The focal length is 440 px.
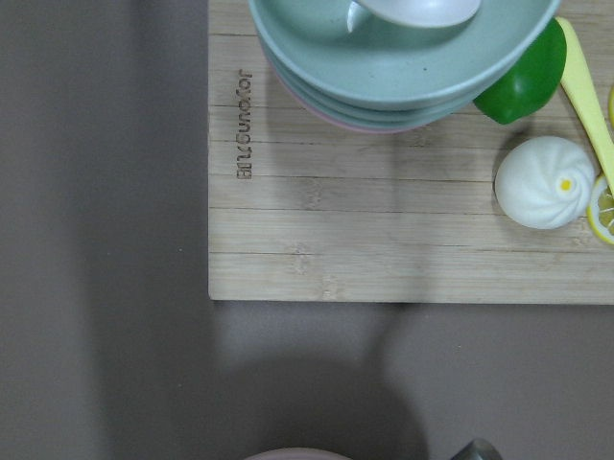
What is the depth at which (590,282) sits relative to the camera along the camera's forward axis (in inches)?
12.39

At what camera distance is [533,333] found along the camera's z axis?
33.4cm

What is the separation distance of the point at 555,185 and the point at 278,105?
180 mm

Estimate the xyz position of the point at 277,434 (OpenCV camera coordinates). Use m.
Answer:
(-0.023, 0.157, 0.338)

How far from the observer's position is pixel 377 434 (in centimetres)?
34.1

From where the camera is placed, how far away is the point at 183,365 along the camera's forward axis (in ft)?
1.08

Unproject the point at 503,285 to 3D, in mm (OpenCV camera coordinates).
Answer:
(138, 40, 313)

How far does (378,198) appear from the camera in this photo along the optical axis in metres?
0.30

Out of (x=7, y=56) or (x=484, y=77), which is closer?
(x=484, y=77)

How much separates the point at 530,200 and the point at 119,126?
276 mm

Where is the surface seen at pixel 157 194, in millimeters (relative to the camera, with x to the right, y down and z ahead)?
(-106, -24, 313)

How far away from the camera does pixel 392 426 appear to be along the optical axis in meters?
0.34

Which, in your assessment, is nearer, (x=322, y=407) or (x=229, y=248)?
(x=229, y=248)

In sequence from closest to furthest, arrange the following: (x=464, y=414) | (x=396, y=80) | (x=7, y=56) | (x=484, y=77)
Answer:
(x=484, y=77)
(x=396, y=80)
(x=7, y=56)
(x=464, y=414)

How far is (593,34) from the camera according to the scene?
0.964ft

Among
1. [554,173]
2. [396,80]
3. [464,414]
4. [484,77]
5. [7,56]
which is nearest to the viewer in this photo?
[484,77]

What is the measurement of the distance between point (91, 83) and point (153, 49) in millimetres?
48

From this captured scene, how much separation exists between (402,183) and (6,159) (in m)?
0.27

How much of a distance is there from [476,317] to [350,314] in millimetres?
94

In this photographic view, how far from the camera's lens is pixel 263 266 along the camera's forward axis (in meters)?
0.30

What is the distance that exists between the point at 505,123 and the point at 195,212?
212 mm

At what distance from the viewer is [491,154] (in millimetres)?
302

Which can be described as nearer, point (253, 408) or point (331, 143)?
point (331, 143)
